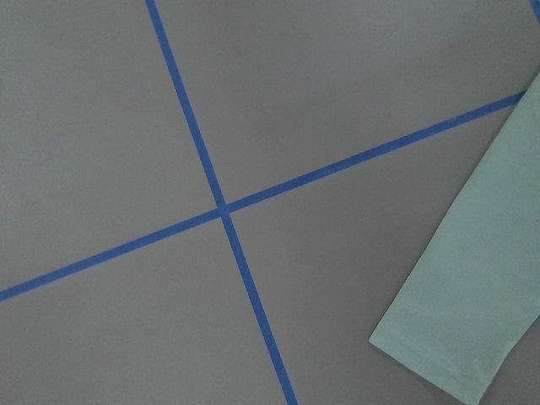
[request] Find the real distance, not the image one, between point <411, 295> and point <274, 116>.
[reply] That's roughly 23.9 centimetres.
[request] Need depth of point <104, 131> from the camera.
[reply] That's 43.8 centimetres.
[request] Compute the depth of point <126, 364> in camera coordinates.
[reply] Maybe 41.1 centimetres.
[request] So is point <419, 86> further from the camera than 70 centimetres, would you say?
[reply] No.
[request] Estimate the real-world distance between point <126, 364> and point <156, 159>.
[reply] approx 21.9 centimetres
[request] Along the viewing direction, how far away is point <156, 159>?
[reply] Point <156, 159> sits about 43.2 centimetres away.
